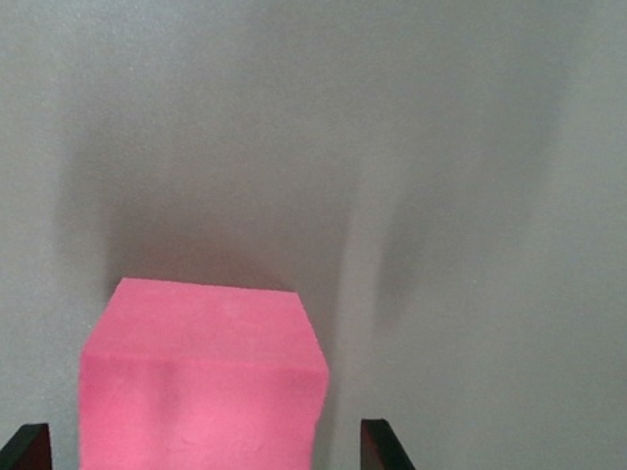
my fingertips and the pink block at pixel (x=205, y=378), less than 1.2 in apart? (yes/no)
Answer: No.
